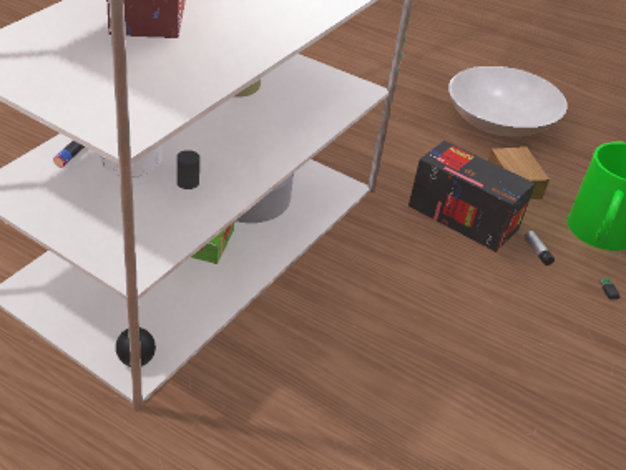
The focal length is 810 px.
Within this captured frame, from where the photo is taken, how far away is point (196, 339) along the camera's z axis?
2.926 ft

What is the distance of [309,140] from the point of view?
93.2cm

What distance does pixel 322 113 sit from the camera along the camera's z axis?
0.98m

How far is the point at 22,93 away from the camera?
0.67m

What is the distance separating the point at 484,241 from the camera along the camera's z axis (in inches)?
42.08

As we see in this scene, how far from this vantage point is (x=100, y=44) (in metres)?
0.75

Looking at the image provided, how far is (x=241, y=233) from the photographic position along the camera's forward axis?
1032 mm

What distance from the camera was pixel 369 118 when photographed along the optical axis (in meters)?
1.27

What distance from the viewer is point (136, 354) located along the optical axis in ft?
2.50
